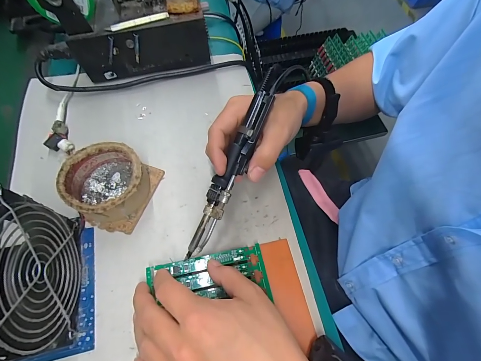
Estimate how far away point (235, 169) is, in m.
0.242
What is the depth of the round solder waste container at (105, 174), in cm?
28.4
